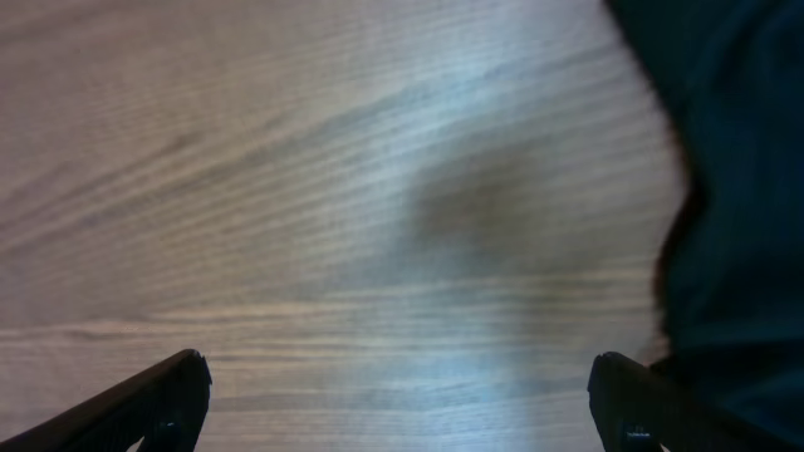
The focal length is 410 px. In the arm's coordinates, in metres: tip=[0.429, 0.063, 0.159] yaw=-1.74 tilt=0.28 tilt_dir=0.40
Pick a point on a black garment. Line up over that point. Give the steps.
Black garment: at (719, 48)
Going straight down, the gripper lands at: (439, 231)
Offset right in the picture ≈ 0.134 m
Offset up in the picture ≈ 0.099 m
Picture right, in the arm's axes = (cos(yaw), sin(yaw)) = (cos(-1.74), sin(-1.74)) = (-0.168, -0.986)
Picture up, in the arm's axes = (-sin(yaw), cos(yaw)) = (0.986, -0.168)
Move = offset right * picture right + offset up * picture up = 0.134 * (-0.168, -0.986) + 0.099 * (0.986, -0.168) = (0.075, -0.149) m
Goal = tip + move = (0.429, 0.063) + (0.075, -0.149) = (0.504, -0.086) m
Distance to move = sqrt(0.075^2 + (-0.149)^2) = 0.167 m
Lined up already (within 0.02 m)? 0.167 >= 0.02, so no
